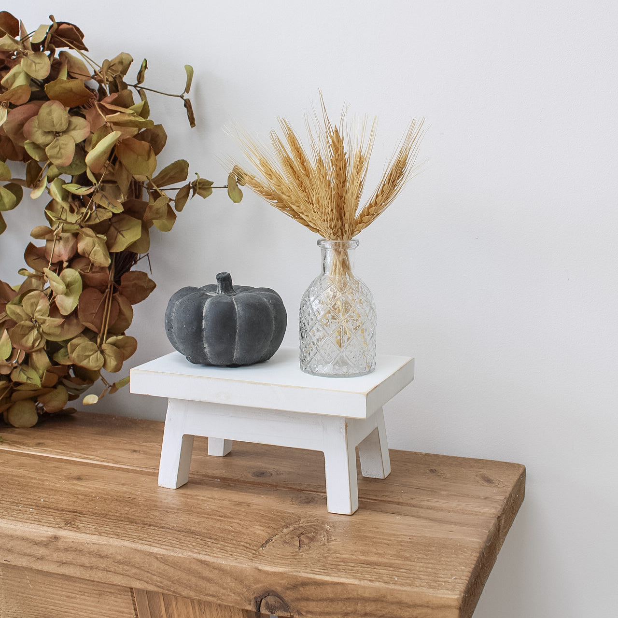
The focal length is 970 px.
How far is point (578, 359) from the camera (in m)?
0.89
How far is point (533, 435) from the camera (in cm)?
91.8
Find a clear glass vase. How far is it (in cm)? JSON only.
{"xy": [338, 317], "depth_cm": 81.0}
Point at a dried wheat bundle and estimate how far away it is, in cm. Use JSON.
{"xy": [327, 174], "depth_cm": 78.2}
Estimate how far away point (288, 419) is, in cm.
80.7
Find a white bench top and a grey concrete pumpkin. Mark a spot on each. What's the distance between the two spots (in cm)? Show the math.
White bench top: at (273, 385), depth ≈ 79.1 cm
Grey concrete pumpkin: at (225, 323), depth ≈ 81.0 cm
Gap across the image ≈ 6.5 cm
Depth gap = 81.0 − 79.1 = 1.9 cm
Total distance = √(gap across the image² + depth gap²) = √(6.5² + 1.9²) = 6.8 cm
